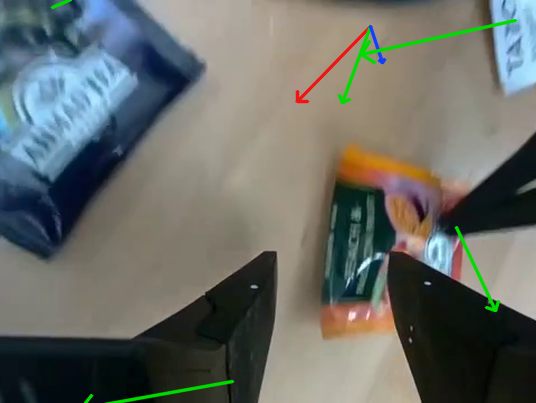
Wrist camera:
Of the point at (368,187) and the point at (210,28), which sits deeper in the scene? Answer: point at (368,187)
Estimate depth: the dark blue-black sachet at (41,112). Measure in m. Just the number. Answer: 0.086
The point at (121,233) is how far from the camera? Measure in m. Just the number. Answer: 0.097
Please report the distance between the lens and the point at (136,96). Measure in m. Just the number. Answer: 0.096
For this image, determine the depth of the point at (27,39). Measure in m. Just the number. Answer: 0.085
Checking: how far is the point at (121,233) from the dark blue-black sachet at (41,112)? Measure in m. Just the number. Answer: 0.034
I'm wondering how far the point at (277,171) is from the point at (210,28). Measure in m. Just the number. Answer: 0.046
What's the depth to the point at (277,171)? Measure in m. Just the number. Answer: 0.117
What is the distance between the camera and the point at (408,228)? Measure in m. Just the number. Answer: 0.137
